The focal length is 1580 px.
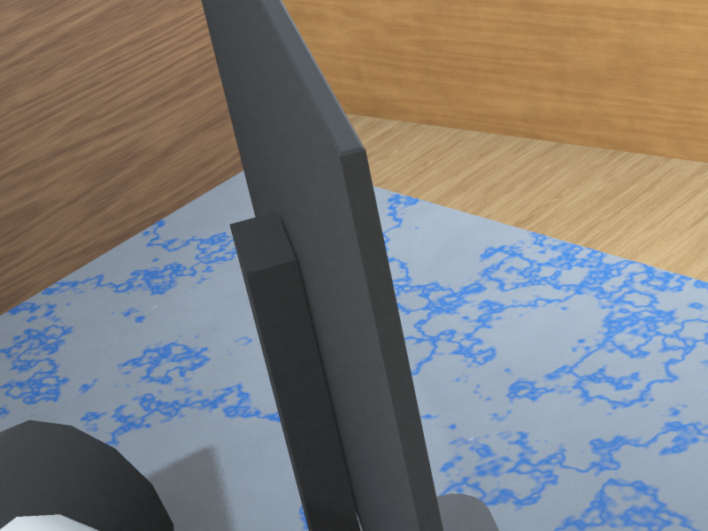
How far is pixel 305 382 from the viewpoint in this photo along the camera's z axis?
2.611ft

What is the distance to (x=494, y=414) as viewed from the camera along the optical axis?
110.0 cm

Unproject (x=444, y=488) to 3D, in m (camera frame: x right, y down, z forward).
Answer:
(0.060, 0.146, 1.041)

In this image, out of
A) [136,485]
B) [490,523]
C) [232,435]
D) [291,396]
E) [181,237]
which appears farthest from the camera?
[181,237]

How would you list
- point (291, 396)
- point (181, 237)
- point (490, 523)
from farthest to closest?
1. point (181, 237)
2. point (490, 523)
3. point (291, 396)

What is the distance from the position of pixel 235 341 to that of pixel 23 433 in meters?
0.539

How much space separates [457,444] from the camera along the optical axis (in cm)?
107.8

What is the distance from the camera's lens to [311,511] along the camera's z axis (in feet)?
2.734

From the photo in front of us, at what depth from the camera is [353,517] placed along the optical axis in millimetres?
841

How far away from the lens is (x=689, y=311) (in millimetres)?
1164

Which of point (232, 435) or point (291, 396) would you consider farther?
point (232, 435)

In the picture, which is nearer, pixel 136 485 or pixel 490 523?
pixel 136 485

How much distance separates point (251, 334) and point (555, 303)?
0.240 meters

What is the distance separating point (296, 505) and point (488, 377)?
18.0 cm

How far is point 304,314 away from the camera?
0.777 metres

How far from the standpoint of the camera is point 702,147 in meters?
2.918

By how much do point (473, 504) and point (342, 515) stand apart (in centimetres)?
18.6

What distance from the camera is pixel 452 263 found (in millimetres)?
1289

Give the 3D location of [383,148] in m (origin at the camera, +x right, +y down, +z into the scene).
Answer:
(0.061, -0.240, 3.239)

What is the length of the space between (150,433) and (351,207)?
71.5 centimetres

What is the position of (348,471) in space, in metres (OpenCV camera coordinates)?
(-0.003, 0.109, 0.836)
